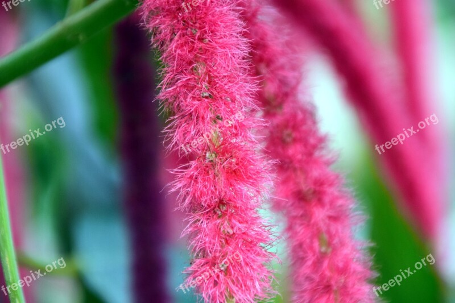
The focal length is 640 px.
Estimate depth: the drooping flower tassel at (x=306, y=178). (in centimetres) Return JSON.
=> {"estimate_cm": 17.4}
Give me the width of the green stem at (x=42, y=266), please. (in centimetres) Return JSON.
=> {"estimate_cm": 0.4}
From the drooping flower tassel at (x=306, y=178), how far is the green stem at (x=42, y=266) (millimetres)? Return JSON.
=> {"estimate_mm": 129}
